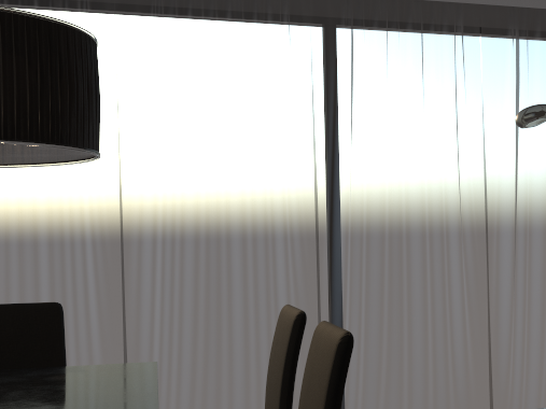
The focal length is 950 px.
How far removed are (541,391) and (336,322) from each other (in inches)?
56.3

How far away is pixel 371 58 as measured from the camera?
5.73m

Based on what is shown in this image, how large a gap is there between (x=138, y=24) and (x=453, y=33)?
6.13 feet

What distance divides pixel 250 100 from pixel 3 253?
1570 millimetres

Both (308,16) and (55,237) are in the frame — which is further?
(308,16)

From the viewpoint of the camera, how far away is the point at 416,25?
5.74 m

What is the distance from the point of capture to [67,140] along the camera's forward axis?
94.7 inches

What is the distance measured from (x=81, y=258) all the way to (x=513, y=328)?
8.64 ft

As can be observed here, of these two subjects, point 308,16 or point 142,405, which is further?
point 308,16

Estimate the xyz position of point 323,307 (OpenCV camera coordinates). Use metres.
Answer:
(0.30, 0.60, 5.56)

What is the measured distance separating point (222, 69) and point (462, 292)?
195 centimetres

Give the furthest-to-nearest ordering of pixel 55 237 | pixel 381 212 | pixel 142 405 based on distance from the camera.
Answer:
pixel 381 212 > pixel 55 237 > pixel 142 405

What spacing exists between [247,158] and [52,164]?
265 centimetres

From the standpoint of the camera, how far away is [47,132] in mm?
2349

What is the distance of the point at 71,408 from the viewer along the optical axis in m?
2.50

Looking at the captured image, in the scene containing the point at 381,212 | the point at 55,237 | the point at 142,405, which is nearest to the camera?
the point at 142,405

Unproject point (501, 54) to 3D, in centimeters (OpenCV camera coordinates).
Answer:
(144, -95, 590)

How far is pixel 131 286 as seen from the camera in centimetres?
534

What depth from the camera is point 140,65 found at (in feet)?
17.8

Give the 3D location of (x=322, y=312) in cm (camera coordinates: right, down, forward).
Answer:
(29, 63, 556)

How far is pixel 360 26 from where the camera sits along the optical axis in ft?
18.6

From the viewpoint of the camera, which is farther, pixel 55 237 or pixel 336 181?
pixel 336 181

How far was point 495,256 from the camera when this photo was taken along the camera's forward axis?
19.2 ft
